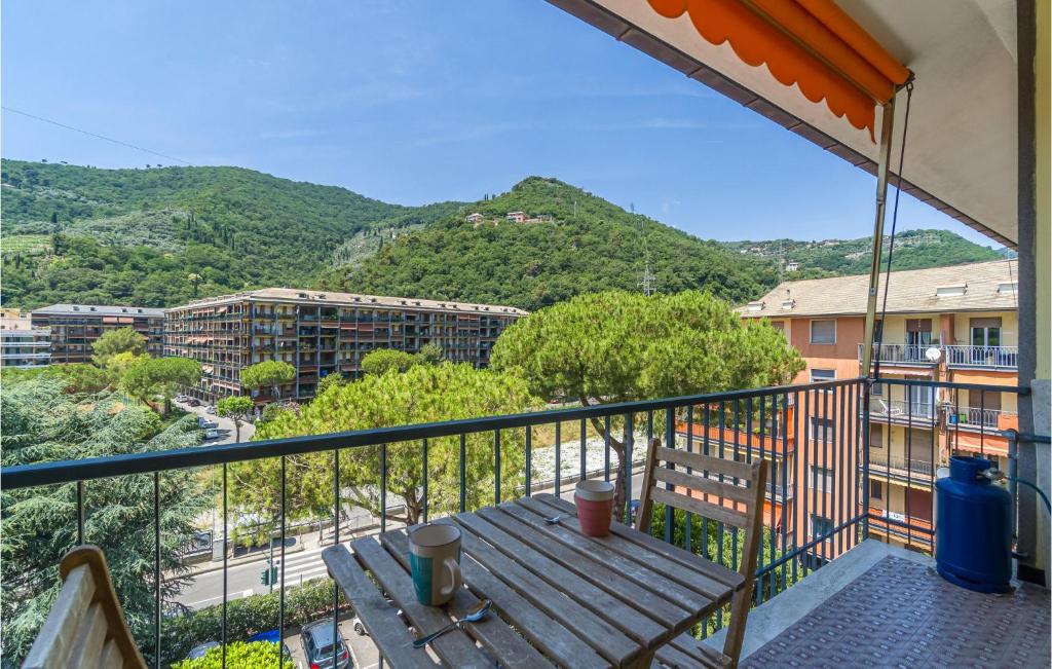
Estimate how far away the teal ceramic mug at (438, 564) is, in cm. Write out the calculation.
Opposite edges: (436, 521), (436, 606)
Physical size ≈ 16.4 cm
Size in the image = 606 − 521 = 85 px
Focal length ≈ 470 px
Distance from the camera = focal length × physical size / size in the image = 470 × 16.4 / 85 = 90.7 cm
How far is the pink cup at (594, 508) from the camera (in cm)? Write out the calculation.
Opposite edges: (594, 479), (594, 537)
Physical size ≈ 15.4 cm
Size in the image = 537 − 479 = 58 px
Distance from the camera = focal length × physical size / size in the image = 470 × 15.4 / 58 = 124.8 cm
